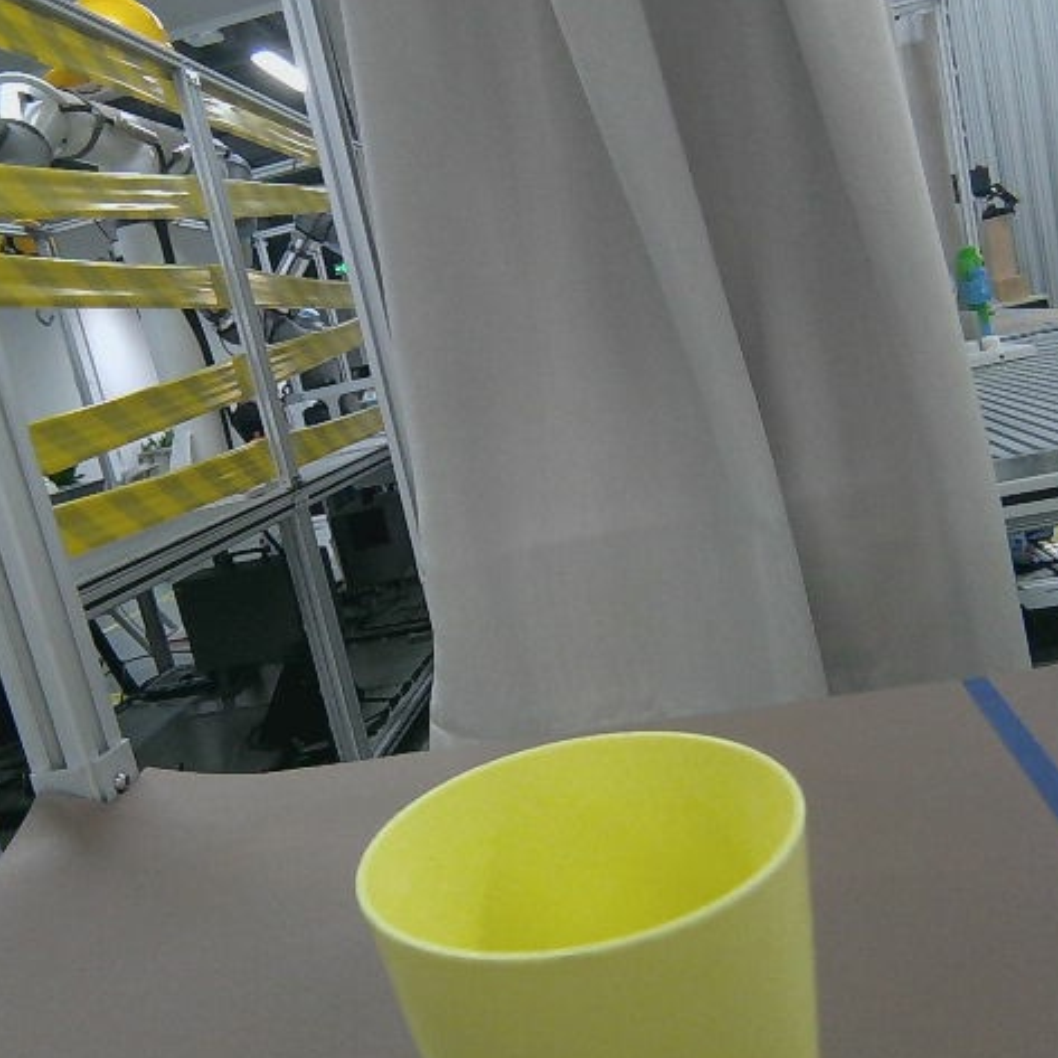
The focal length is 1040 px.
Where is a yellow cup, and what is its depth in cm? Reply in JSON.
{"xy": [587, 900], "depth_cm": 21.3}
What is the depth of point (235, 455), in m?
2.088
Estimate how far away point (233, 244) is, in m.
2.177
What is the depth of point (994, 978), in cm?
25.6
